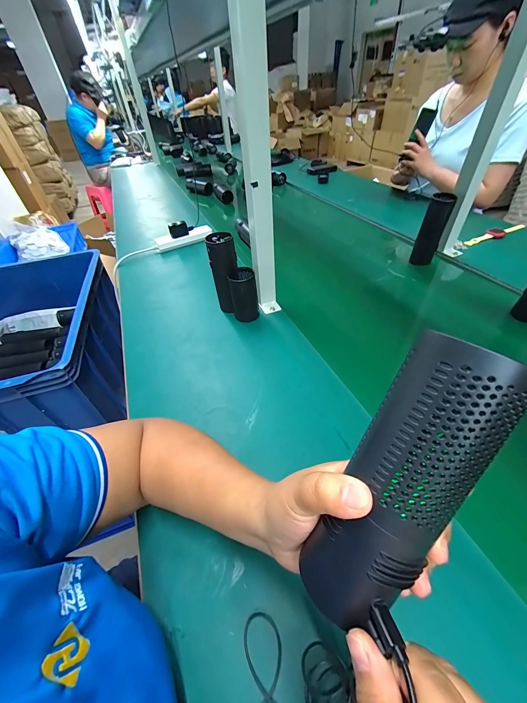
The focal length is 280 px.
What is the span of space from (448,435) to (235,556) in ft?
0.941

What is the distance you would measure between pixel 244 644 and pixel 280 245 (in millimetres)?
1621

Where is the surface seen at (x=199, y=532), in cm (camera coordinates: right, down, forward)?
(-7.4, 20.9, 31.9)

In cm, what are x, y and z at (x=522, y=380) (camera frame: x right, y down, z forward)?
(10.6, 1.2, 11.3)

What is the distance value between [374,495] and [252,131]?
1.605 feet

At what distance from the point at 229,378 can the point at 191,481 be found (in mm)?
243

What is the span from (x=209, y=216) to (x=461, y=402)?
145.7 cm

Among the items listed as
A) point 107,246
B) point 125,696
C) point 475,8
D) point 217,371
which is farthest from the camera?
point 107,246

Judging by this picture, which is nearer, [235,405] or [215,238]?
[235,405]

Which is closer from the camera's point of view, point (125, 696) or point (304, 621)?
point (125, 696)

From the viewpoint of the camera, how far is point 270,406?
44.5 centimetres

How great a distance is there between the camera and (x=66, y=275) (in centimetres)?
89.8

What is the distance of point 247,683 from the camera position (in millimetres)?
242

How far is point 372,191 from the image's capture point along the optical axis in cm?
122.3

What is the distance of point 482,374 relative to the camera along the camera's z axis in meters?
0.116

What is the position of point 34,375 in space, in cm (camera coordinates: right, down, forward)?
(-42.5, 4.5, 51.2)

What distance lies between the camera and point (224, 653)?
25.6 centimetres

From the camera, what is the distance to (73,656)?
17.3cm

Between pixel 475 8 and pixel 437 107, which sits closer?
pixel 475 8

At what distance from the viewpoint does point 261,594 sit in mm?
281

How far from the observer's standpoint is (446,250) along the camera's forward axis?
75.6 centimetres

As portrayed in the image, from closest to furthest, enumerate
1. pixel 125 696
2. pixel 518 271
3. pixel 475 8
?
pixel 125 696 < pixel 518 271 < pixel 475 8

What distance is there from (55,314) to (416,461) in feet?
3.711
